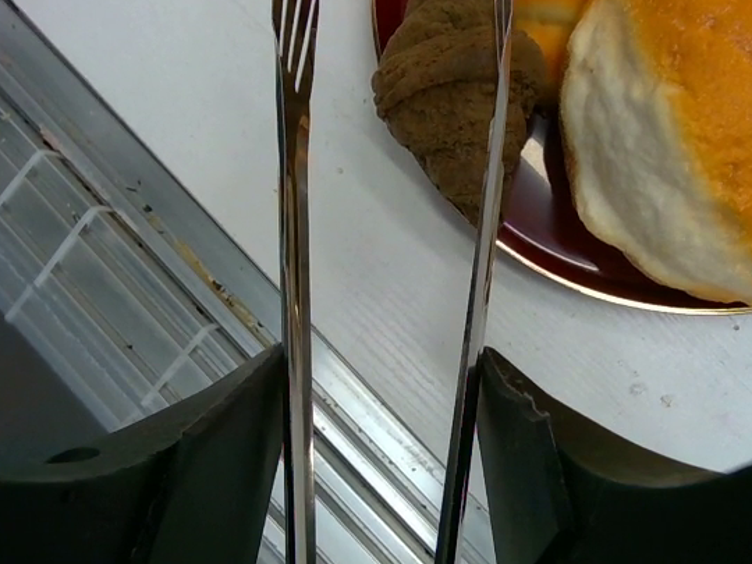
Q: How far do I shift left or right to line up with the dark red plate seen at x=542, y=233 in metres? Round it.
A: right: 0.07
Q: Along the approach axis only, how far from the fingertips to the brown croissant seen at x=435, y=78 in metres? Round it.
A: 0.11
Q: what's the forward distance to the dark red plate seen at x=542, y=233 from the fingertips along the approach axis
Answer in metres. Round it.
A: 0.11
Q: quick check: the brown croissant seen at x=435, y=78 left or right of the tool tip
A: right
